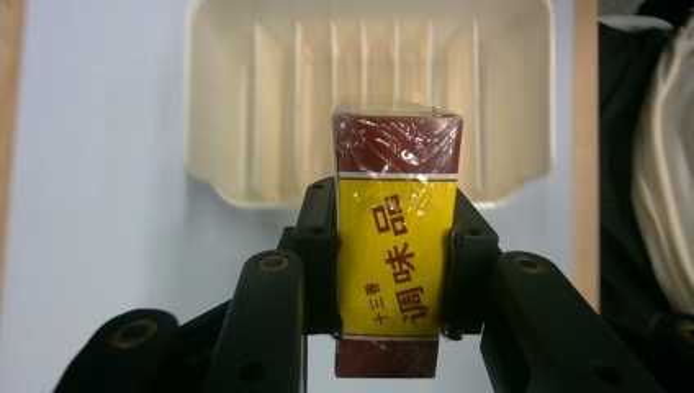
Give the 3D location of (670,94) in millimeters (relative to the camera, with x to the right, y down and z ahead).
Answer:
(284, -90, 311)

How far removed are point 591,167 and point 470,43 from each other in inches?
6.03

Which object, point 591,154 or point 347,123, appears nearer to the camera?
point 347,123

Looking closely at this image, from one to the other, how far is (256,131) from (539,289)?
0.758 feet

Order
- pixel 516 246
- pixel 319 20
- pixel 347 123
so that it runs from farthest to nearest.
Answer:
1. pixel 516 246
2. pixel 319 20
3. pixel 347 123

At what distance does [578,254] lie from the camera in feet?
0.991

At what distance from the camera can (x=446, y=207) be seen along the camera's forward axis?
79 mm

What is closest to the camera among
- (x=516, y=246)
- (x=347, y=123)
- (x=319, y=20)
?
(x=347, y=123)

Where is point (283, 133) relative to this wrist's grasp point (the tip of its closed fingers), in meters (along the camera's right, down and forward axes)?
(-0.057, -0.055, 0.155)

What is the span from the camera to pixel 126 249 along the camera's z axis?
0.324 metres

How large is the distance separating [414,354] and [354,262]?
0.092ft

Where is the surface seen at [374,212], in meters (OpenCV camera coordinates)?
(0.006, 0.003, 0.077)

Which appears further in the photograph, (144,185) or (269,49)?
(144,185)

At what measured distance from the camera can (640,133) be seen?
12.63 inches

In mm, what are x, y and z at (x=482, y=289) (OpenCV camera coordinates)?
(30, 21, 80)

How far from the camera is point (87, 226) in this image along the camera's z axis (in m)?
0.327

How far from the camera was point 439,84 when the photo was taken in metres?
0.302

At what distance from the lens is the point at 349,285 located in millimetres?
81

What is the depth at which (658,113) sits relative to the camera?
313 mm

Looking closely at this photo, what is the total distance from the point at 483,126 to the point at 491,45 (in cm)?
6.2

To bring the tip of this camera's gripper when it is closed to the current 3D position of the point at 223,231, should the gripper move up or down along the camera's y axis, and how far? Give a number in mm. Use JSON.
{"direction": "down", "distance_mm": 24}

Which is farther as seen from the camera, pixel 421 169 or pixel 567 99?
pixel 567 99

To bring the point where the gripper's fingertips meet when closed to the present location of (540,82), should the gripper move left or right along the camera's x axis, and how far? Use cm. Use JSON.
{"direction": "right", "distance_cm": 11.7}

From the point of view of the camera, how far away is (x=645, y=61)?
32.7 centimetres

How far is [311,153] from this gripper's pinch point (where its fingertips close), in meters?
0.163

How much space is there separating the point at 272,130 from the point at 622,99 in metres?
0.320

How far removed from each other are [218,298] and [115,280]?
0.098 metres
